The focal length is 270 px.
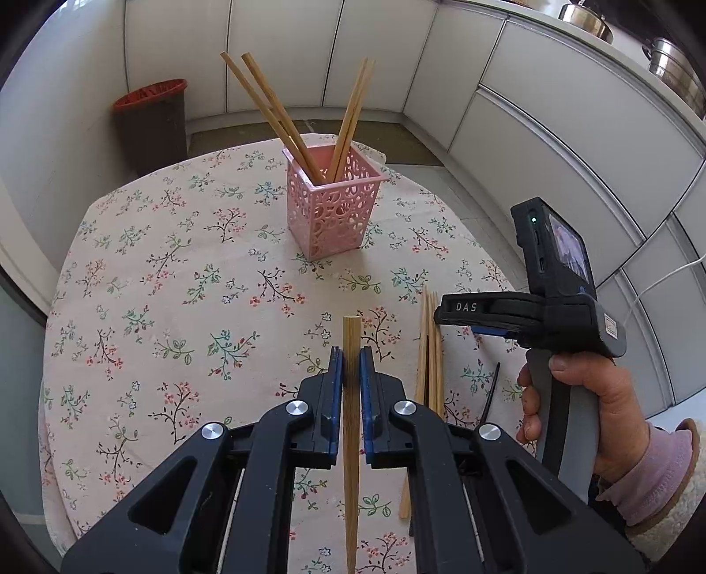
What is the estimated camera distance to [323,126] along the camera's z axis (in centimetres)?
102.0

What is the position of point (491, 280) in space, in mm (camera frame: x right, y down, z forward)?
(187, -12, 335)

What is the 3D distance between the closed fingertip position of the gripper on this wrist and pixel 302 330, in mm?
127

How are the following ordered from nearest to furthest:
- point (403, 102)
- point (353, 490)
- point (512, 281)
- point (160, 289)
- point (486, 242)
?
point (353, 490) → point (160, 289) → point (512, 281) → point (486, 242) → point (403, 102)

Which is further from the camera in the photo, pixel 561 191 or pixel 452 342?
pixel 561 191

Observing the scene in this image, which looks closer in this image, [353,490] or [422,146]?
[353,490]

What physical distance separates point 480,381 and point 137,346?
1.149 ft

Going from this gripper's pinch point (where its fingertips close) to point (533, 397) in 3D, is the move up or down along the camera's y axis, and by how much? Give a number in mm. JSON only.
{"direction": "down", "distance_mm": 38}

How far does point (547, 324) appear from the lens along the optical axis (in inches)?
4.90

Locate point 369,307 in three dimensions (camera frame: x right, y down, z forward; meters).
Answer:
(0.016, 0.019, 0.276)

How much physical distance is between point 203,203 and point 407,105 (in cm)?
116.7

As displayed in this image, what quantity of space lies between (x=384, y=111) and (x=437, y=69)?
1.169 ft

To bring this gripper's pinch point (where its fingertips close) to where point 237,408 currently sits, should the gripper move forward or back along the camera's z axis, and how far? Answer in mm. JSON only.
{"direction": "forward", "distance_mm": 66}

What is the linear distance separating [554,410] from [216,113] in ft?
4.07

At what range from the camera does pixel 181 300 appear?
0.775 ft

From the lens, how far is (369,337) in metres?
0.26

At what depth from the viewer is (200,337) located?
0.729 feet

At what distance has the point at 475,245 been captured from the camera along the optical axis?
367 millimetres

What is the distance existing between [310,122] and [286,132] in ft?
3.32

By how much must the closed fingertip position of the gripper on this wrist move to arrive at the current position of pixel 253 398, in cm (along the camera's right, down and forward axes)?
(-8.4, 5.7, 7.5)

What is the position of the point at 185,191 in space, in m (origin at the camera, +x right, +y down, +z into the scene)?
(-0.236, -0.137, 0.312)

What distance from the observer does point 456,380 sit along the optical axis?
0.25 meters

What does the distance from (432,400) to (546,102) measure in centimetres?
83.4

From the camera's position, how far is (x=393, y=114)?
3.684 feet

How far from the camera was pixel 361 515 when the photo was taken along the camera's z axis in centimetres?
16.5

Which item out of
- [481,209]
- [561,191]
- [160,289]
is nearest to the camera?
[160,289]

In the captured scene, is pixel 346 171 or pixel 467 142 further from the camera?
pixel 467 142
